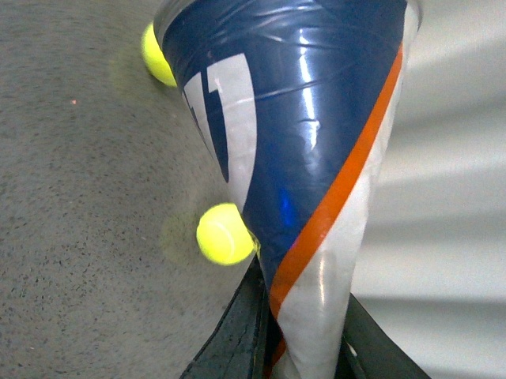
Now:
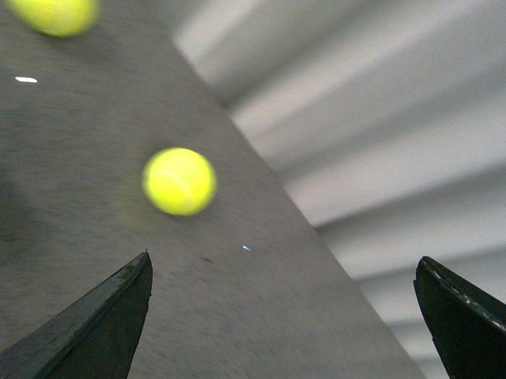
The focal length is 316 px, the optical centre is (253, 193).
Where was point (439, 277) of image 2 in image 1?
on the gripper
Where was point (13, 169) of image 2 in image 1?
[103, 191]
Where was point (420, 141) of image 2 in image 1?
[446, 258]
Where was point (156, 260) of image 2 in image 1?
[184, 298]
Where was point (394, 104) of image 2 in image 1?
[431, 218]
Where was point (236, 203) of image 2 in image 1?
hidden
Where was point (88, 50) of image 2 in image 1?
[186, 98]
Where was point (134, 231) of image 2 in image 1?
[174, 267]
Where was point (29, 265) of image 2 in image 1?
[90, 278]
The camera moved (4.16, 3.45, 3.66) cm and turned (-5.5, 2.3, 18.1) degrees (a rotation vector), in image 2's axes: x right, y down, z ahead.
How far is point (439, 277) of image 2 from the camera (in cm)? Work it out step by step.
In image 1: it moves with the camera, so can't triangulate
Estimated depth ≈ 8.8 cm
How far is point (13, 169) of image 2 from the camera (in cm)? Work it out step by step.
In image 1: (103, 191)
Lens distortion: small
Corrected for the turn = (103, 191) rotated by (5.5, -2.3, -18.1) degrees = (90, 210)
Disparity in x = 90 − 13 = 77 px
Pixels from centre = 90 − 253 = -163 px
Depth = (focal length × move right − pixels from centre × move ahead) ÷ disparity = (316 × 4.16 − (-163) × 3.66) ÷ 77 = (1314.56 − (-596.58)) ÷ 77 = 1911.14 ÷ 77 = 24.8 cm
